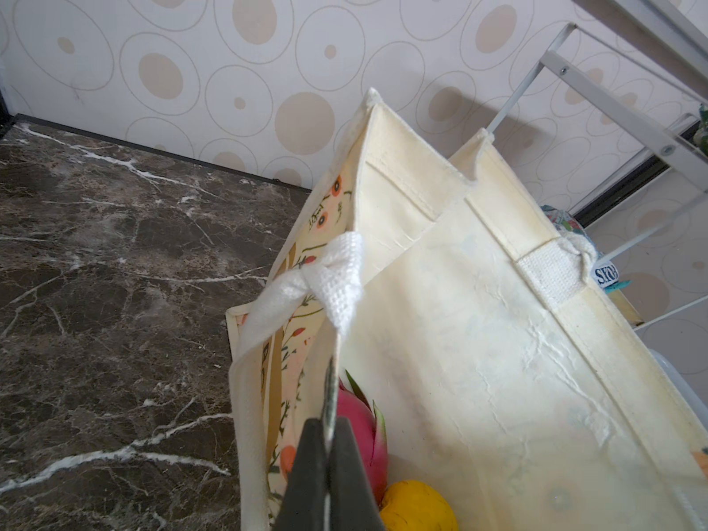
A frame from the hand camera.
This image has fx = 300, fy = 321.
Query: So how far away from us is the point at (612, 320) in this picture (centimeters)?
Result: 20.6 cm.
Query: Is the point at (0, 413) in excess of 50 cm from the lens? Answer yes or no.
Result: No.
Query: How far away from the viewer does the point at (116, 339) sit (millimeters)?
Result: 281 mm.
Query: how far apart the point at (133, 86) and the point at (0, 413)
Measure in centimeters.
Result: 40.9 cm.
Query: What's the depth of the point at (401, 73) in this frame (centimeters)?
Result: 48.7 cm.
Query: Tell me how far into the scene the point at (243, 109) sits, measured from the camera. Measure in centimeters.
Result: 46.8 cm.
